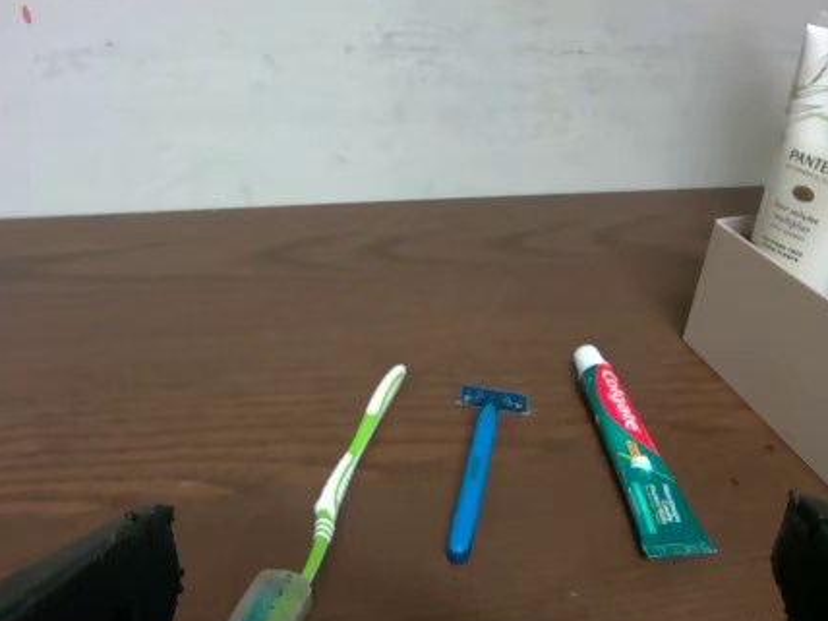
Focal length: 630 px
[request] what move, relative to the hand itself, reaches the green toothbrush @ (273, 606)
[reply] It's 7.5 centimetres to the left, 14.2 centimetres down and 9.9 centimetres forward.
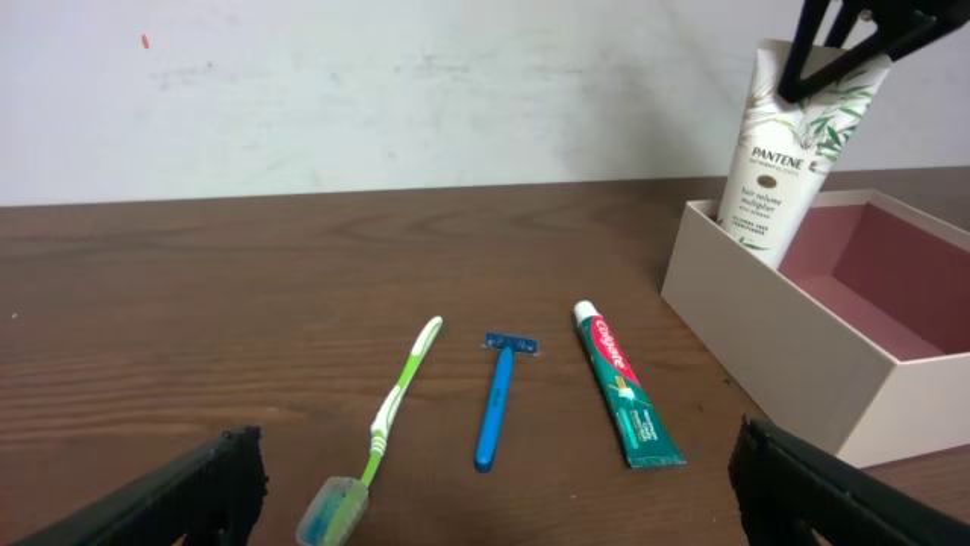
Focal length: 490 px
[request] what move, relative to the hand itself, reaches the green toothbrush @ (338, 505)
[reply] It's 7.5 centimetres to the left, 14.1 centimetres down and 9.9 centimetres forward.
